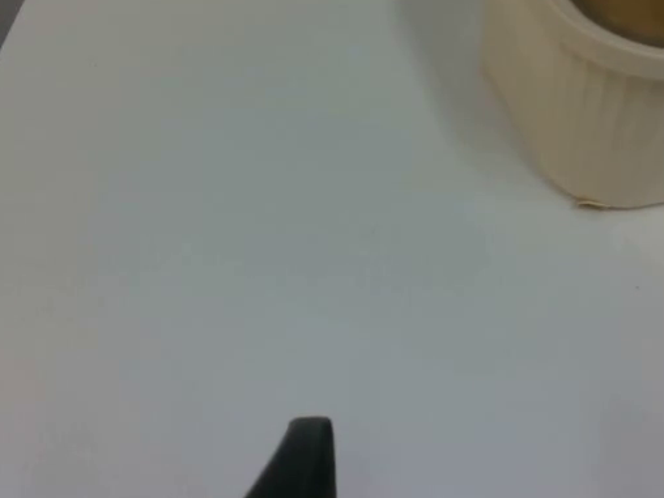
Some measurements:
[request] how far away is point 98,119 from the camera in this shot
A. 58.4 centimetres
B. 33.3 centimetres
[reply] A
[request] Between point 71,468 and point 92,309, which is at greater depth?
A. point 71,468
B. point 92,309
[reply] B
[request] Estimate the camera's range to point 528,77.
A. 107.5 centimetres
B. 74.2 centimetres
C. 155.8 centimetres
D. 51.2 centimetres
[reply] D
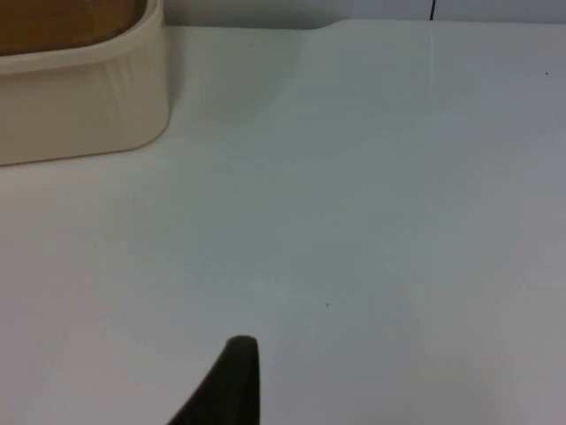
[request] how far away is point 338,225 from the camera in this shot
A. 205.6 centimetres
B. 101.3 centimetres
C. 49.9 centimetres
[reply] C
[request] Between point 70,247 and point 268,346, which is at greater depth?
A. point 268,346
B. point 70,247
[reply] B
[request] Estimate the camera's range to point 23,116.
A. 10.8 centimetres
B. 51.5 centimetres
C. 23.5 centimetres
[reply] B
